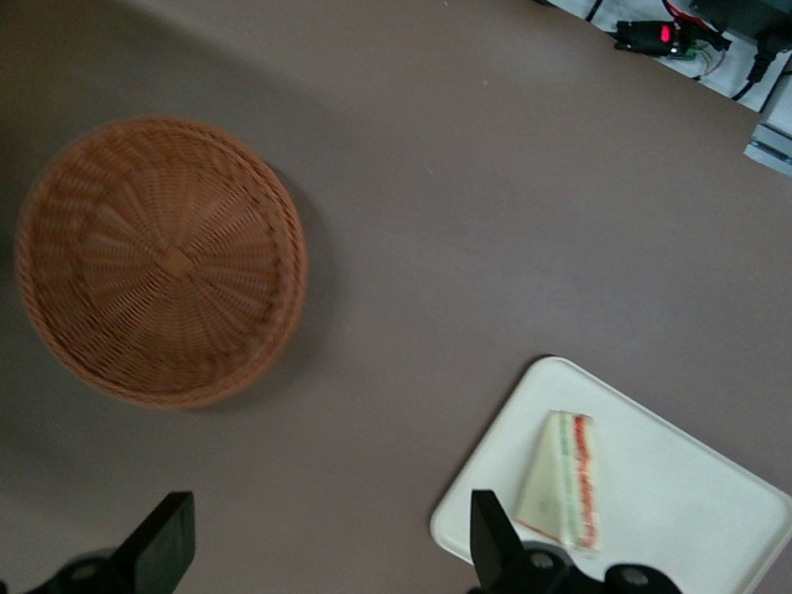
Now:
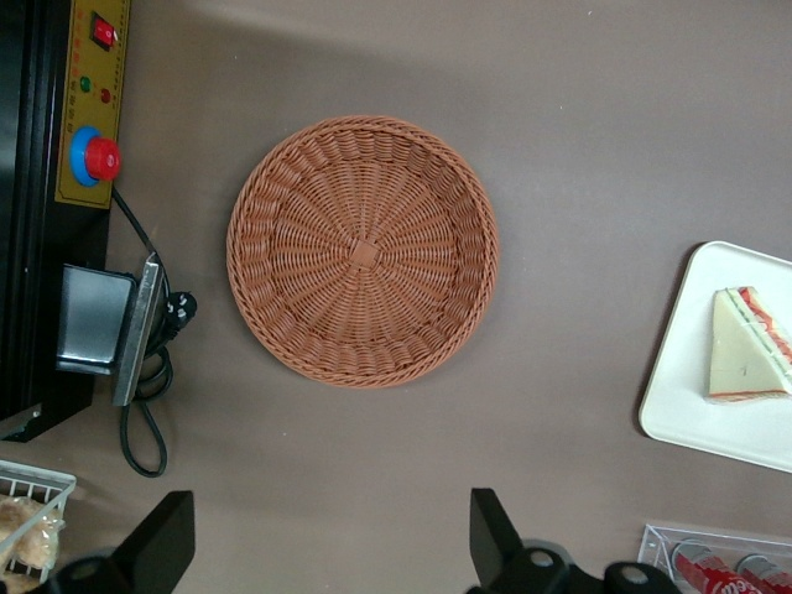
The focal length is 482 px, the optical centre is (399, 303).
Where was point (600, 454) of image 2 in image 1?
[382, 544]
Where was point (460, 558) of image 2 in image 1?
out of view
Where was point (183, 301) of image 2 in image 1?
out of view
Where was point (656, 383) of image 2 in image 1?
[461, 487]
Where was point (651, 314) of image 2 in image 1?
[474, 414]
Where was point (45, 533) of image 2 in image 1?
out of view
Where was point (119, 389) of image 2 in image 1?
out of view
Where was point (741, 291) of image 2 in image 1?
[576, 418]
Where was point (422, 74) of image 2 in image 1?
[292, 99]
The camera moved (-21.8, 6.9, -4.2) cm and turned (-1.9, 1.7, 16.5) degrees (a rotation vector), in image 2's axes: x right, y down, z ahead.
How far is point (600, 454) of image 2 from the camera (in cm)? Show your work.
Same point in image 1: (382, 544)
Lens distortion: small
Corrected for the turn = (382, 544) rotated by (1.9, -1.7, -16.5) degrees = (434, 521)
Disparity in x = 434 - 600 = -166 px
Pixels from centre = 434 - 399 = 35 px
Depth = (focal length * move right - pixels from centre * move ahead) / disparity = (482 * (-21.8) - 35 * (-4.2)) / (-166) = (-10507.6 - (-147)) / (-166) = -10360.6 / (-166) = 62.4 cm
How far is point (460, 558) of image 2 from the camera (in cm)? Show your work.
Same point in image 1: out of view, so can't triangulate
Estimated depth ~ 61.7 cm
